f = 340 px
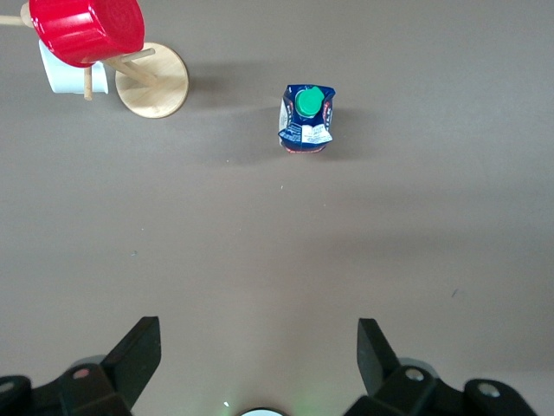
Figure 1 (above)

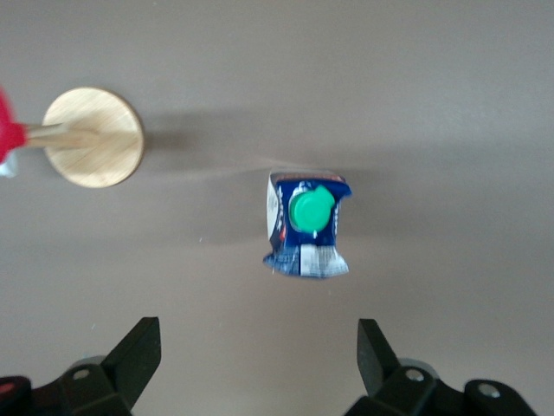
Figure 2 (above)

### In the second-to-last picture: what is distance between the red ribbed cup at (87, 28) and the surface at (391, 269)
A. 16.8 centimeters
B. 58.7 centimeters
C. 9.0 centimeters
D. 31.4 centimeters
B

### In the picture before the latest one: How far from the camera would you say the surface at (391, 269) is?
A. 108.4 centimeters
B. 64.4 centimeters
B

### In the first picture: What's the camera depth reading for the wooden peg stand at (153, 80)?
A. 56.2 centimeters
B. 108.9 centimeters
A

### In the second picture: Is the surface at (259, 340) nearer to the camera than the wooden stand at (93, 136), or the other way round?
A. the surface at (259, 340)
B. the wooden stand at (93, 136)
B

